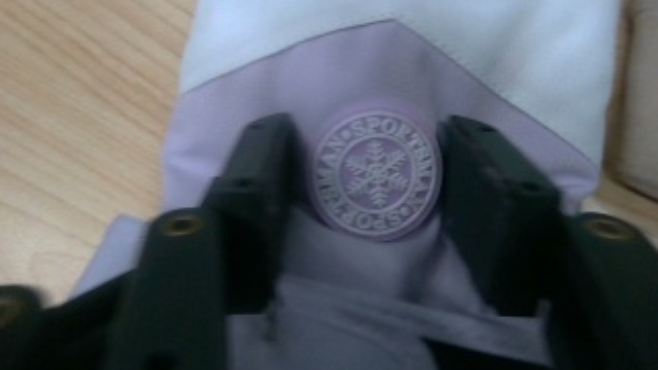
The round snowflake badge less wide than 1 centimeter?
Answer: No
